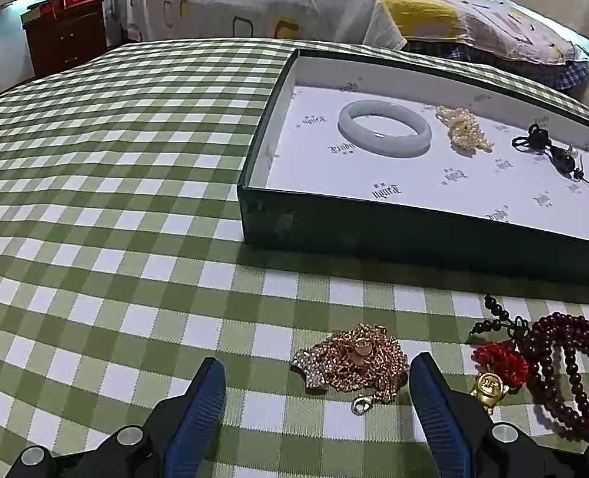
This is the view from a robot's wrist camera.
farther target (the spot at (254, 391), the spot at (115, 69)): The spot at (115, 69).
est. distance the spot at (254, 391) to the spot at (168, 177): 5.5 inches.
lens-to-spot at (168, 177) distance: 8.1 inches.
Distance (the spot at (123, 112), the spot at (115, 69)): 5.7 inches.
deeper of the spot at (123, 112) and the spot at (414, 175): The spot at (123, 112).
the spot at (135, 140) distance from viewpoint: 9.3 inches.
